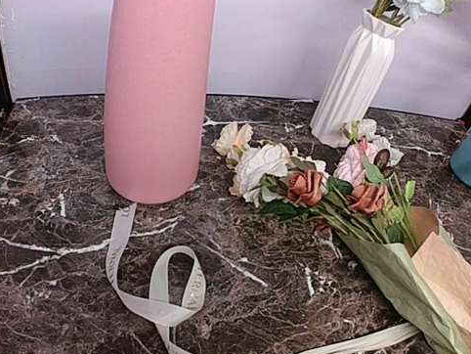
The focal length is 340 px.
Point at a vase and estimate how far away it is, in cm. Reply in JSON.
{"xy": [357, 78], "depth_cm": 47.8}
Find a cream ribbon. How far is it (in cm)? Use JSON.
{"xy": [154, 308], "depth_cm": 29.5}
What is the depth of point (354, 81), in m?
0.483
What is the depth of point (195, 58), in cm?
28.8
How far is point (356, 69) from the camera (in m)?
0.473
